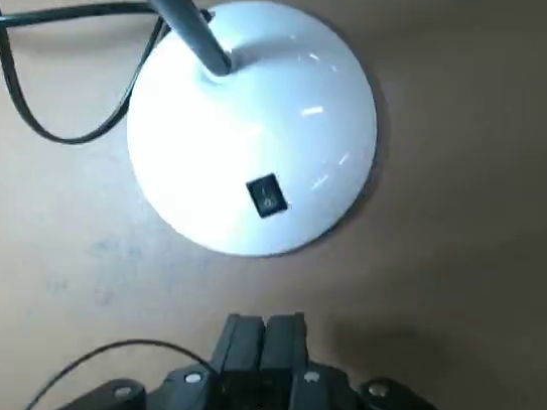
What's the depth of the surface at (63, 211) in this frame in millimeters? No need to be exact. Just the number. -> 240
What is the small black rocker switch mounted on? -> The round white base
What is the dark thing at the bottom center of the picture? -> It is the black gripper of the robot or hand-held device that the camera is mounted on.
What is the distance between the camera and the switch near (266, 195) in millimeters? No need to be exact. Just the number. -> 199
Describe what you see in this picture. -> A round, glossy white base with a grey pole and a small black switch sits on a brownish surface. A black cable loops at the upper left. A black gripper with a thin wire beside it reaches in from the bottom edge.
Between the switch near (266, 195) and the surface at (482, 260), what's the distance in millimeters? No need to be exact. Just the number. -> 128
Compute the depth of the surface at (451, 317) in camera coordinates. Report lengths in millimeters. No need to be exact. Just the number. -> 218
